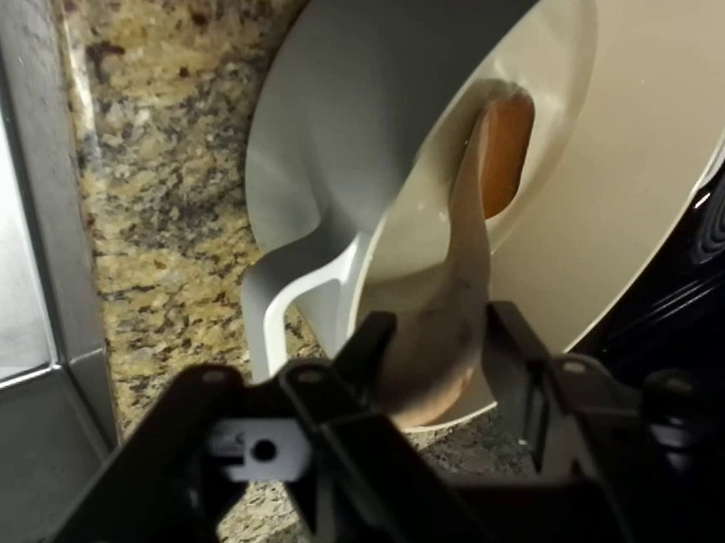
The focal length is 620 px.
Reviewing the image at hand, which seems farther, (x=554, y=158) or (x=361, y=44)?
(x=554, y=158)

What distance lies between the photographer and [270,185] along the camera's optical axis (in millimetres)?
257

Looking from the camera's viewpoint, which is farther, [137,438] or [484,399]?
[484,399]

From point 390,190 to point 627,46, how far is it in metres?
0.220

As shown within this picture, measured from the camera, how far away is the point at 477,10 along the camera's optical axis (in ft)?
0.636

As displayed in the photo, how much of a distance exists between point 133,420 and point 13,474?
0.135 meters

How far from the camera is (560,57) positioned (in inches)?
14.18

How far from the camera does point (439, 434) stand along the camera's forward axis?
629 mm

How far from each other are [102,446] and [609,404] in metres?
0.396

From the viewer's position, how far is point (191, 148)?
10.40 inches

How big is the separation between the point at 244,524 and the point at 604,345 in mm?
532

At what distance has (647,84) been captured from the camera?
1.135 ft

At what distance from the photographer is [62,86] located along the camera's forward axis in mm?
223

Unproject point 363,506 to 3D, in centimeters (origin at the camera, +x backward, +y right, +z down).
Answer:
(-9.0, 0.0, 3.5)

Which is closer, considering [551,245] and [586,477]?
[586,477]

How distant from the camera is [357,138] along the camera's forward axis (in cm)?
20.6

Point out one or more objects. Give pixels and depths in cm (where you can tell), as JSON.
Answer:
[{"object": "wooden spoon", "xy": [457, 291]}, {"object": "pot handle", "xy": [286, 275], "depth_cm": 19.8}]

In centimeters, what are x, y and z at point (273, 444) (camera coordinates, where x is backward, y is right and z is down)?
(-11.2, -1.6, 3.2)
